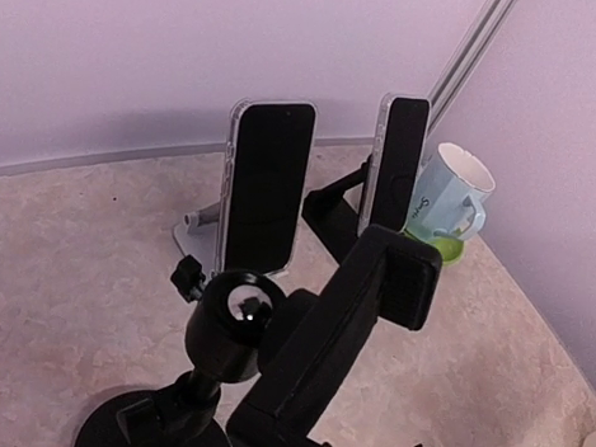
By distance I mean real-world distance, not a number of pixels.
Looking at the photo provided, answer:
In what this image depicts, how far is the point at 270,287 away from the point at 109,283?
0.868ft

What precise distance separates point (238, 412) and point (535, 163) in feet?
2.22

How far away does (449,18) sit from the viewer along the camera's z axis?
1.976 ft

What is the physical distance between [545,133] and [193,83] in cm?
51.2

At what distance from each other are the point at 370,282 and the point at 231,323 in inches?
1.58

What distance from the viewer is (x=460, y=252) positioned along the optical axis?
1.819 ft

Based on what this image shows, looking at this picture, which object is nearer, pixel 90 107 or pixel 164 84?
pixel 90 107

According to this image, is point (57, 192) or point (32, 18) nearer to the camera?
point (32, 18)

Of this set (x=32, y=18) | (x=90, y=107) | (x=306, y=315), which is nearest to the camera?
(x=306, y=315)

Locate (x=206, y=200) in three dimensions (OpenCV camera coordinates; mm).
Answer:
(-95, -25, 462)

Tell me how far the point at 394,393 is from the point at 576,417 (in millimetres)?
292

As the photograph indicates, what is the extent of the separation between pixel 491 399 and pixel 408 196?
0.24 meters

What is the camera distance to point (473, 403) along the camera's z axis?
413 millimetres

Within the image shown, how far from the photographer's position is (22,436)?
9.31 inches

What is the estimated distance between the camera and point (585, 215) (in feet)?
1.89

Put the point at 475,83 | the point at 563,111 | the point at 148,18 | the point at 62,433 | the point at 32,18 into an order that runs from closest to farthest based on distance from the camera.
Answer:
the point at 62,433
the point at 32,18
the point at 148,18
the point at 563,111
the point at 475,83

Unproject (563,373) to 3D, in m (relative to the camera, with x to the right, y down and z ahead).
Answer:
(0.359, 0.194, 0.506)

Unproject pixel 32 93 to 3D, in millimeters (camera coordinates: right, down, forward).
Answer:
(-252, -129, 367)

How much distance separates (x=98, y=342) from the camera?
0.31m

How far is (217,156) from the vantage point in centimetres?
51.9

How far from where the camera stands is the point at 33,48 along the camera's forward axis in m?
0.34

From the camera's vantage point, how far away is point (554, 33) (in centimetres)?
56.5
